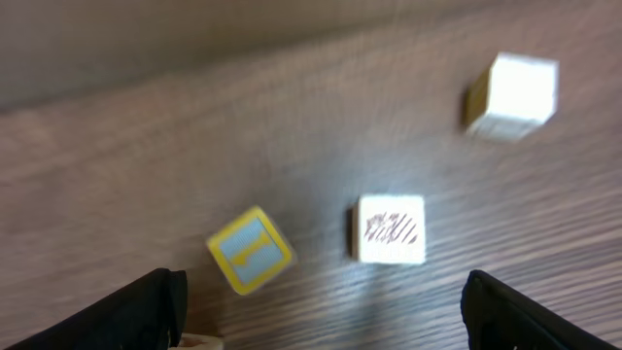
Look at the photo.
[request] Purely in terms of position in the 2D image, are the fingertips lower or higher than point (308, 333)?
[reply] higher
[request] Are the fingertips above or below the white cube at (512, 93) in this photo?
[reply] below
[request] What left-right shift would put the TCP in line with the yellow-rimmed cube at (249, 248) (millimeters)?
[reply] 28 mm left
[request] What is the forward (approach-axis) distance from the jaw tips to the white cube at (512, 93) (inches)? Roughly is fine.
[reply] 4 in
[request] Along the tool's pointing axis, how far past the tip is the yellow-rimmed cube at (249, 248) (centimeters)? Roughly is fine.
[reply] 4 cm
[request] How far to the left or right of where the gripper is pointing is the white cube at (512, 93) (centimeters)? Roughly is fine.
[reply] 10 cm right
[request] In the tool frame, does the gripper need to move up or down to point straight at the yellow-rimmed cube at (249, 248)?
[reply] down
